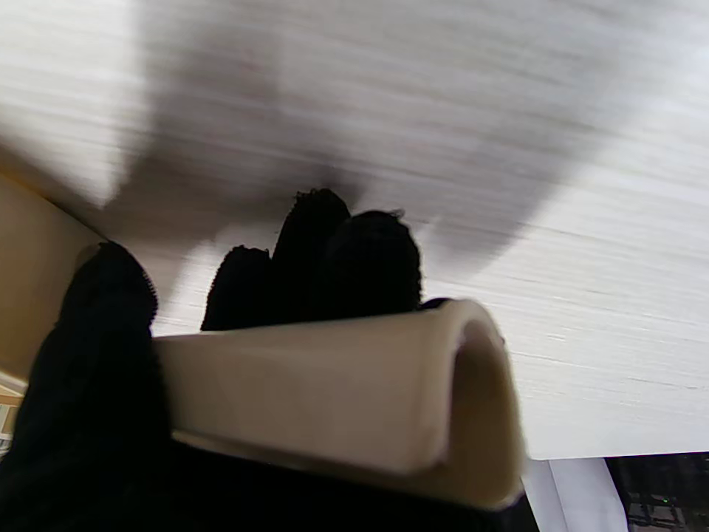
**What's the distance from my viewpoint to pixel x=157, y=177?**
10.1 cm.

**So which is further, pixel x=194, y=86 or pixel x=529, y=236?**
Pixel x=529, y=236.

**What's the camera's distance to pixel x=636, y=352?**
19.6 cm.

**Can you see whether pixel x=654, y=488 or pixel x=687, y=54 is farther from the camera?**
Pixel x=654, y=488.

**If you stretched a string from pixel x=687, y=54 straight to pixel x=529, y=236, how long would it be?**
5.3 cm.

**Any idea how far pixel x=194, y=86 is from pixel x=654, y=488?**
316.6 cm.

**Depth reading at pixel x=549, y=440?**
45.5 cm.

